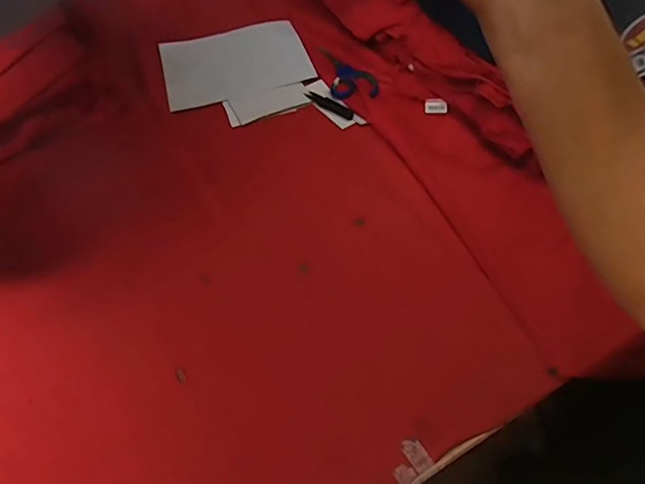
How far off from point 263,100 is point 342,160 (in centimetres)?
19.1

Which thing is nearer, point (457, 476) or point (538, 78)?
point (538, 78)

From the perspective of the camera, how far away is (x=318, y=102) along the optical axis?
30.43 inches

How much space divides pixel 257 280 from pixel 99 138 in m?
0.367

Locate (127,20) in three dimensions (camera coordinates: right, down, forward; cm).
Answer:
(-43.0, -48.8, 102.7)

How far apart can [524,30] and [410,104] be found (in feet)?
1.634

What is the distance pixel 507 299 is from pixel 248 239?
32.0 centimetres

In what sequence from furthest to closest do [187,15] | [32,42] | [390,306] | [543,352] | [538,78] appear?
[187,15] → [32,42] → [390,306] → [543,352] → [538,78]

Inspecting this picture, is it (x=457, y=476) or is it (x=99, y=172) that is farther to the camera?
(x=457, y=476)

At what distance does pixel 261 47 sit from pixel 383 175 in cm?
35.9

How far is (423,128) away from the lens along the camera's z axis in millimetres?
719

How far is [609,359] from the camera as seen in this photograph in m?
0.498

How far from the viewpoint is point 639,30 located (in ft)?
2.287

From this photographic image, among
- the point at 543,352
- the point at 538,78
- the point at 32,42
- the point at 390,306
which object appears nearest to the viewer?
the point at 538,78

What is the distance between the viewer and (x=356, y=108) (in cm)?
74.7

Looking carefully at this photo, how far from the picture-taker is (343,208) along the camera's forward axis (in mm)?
650

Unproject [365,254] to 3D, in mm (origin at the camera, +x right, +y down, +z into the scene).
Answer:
(55, 16, 615)

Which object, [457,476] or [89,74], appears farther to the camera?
[457,476]

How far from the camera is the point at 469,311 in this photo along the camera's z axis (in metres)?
0.557

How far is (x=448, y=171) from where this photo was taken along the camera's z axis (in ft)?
2.191

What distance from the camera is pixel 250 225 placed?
622 millimetres

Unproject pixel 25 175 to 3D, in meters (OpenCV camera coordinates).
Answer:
(-0.446, -0.100, 0.692)

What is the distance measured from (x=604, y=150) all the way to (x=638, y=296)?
98 mm
